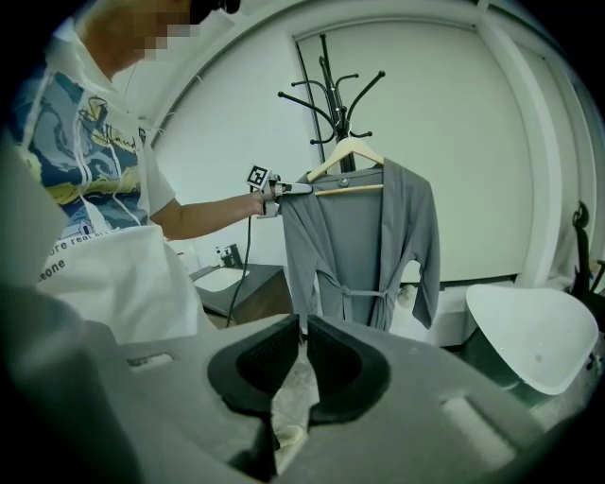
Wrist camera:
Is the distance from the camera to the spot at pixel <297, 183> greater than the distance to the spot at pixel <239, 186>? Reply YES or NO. NO
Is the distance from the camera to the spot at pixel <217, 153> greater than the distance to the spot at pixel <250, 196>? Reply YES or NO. YES
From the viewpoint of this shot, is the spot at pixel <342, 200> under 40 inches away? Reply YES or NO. YES
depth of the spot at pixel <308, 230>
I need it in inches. 17.7 inches
